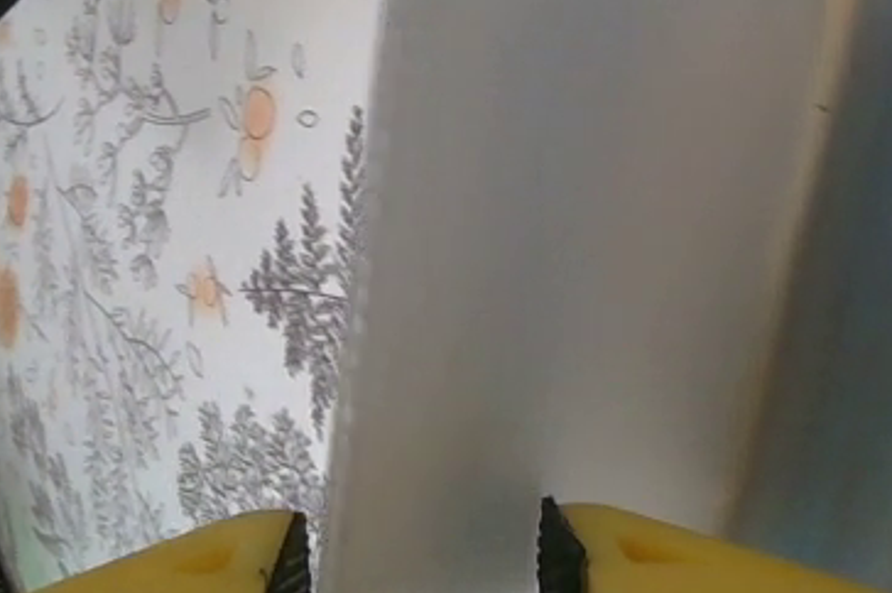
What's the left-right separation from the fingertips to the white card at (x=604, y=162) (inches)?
0.6 inches to the right.
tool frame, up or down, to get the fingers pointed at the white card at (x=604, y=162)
Up.
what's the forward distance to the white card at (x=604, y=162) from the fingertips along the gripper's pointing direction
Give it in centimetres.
1.0 centimetres.
